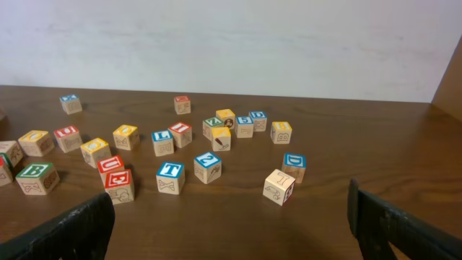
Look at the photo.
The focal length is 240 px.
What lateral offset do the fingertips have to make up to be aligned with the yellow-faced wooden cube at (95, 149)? 19.9 cm to the left
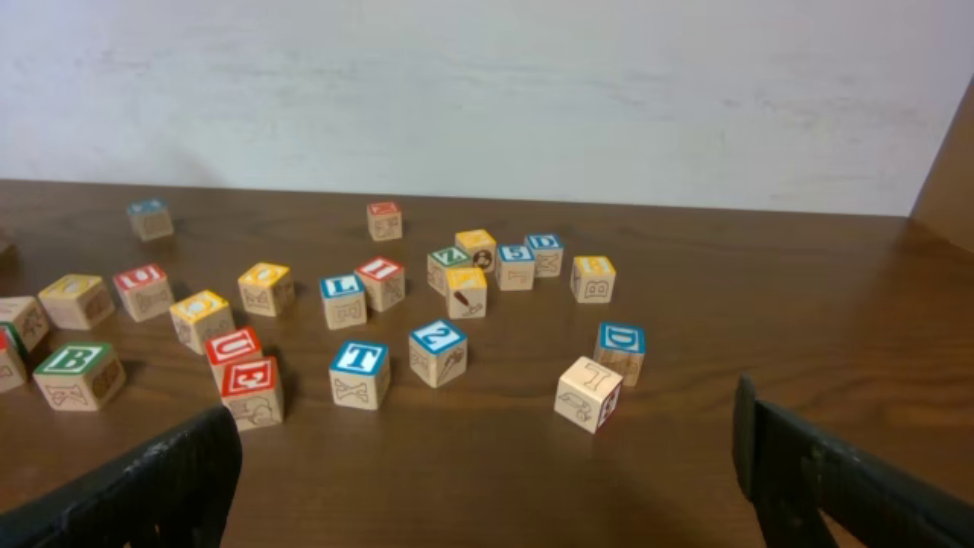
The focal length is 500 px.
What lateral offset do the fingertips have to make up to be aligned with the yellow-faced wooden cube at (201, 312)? 20.0 cm to the left
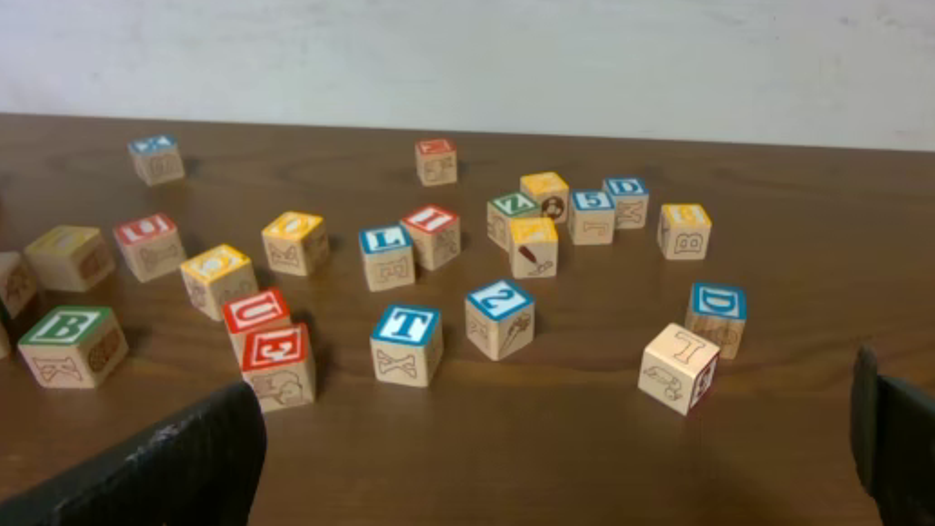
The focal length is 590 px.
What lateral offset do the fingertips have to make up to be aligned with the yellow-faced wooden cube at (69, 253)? 29.9 cm to the left
